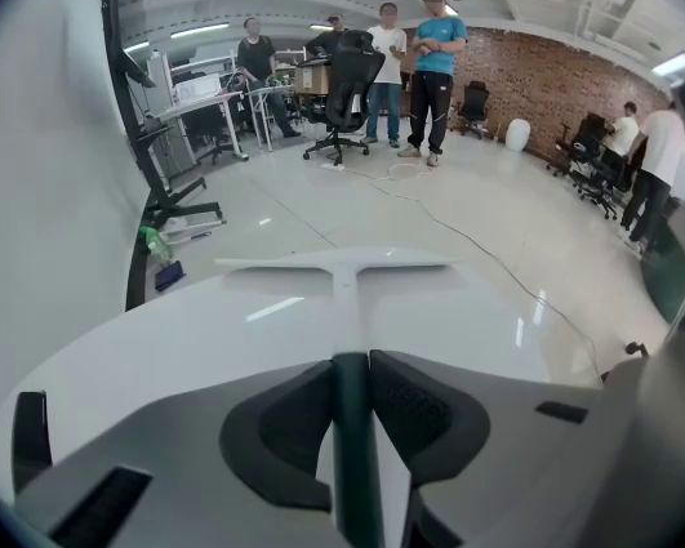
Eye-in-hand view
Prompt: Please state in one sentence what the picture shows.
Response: The picture shows a wide-angle view from a gripper holding a dark green object, with people and furniture in a workspace in the background.

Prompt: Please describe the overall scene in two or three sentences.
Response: A gripper with dark fingertips is holding a dark green object above a white surface, on which a white T-shaped item is visible. Beyond it is a room with a shiny pale floor, black wheeled chairs, desks and a brick wall. Several people are standing in the background, and a cable runs across the floor.

Prompt: Between the spot at (306, 142) and the office chair at (347, 92), which is nearer the lens? Use a full sentence.
Response: In the comparison between the office chair at (347, 92) and the spot at (306, 142), the closer to the camera is the office chair at (347, 92).

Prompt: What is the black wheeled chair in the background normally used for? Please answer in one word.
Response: Sitting

